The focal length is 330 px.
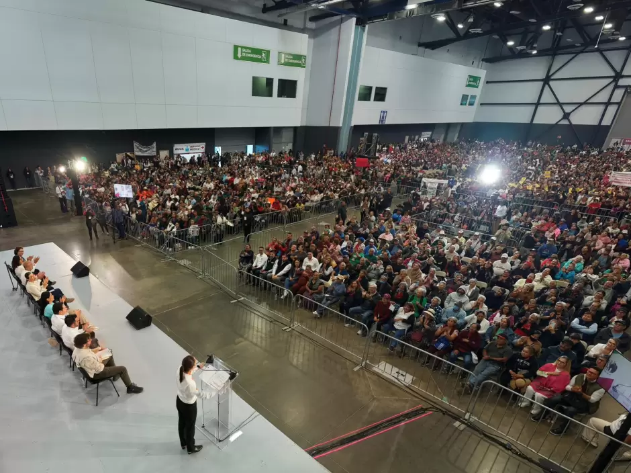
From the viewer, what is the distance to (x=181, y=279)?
9.67 metres

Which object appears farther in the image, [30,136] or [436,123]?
[436,123]

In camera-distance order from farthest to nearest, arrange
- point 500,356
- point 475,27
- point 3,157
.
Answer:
1. point 475,27
2. point 3,157
3. point 500,356

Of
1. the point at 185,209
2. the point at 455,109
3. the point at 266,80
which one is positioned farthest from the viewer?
the point at 455,109

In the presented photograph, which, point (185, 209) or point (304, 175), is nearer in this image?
point (185, 209)

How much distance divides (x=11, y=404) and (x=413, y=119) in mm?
36645

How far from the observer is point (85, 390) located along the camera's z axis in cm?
527

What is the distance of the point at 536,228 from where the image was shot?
11.2 metres

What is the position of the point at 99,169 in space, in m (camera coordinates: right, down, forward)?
(-13.39, -4.13, 20.16)

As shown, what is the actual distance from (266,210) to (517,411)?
10881 millimetres

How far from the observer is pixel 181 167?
21.2 m

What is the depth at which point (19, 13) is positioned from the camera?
1450 centimetres

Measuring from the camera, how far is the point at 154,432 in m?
4.67

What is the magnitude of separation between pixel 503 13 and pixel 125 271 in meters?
37.5

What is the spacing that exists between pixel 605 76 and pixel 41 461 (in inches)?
1835

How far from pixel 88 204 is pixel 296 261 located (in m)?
10.7

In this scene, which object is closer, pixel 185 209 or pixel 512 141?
pixel 185 209

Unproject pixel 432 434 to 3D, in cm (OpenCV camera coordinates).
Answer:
(187, 316, 520)

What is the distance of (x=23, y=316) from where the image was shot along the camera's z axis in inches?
273

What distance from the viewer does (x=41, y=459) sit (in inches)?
164

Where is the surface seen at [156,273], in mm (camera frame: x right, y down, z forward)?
(-4845, 1112, 9906)

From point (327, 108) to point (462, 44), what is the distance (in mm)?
22189

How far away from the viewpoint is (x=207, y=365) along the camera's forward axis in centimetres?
445
